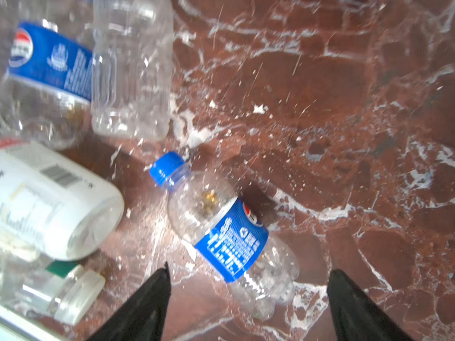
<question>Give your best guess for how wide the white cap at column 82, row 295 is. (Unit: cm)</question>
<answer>~2.4cm.</answer>
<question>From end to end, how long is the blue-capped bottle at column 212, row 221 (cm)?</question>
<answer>~15.9cm.</answer>
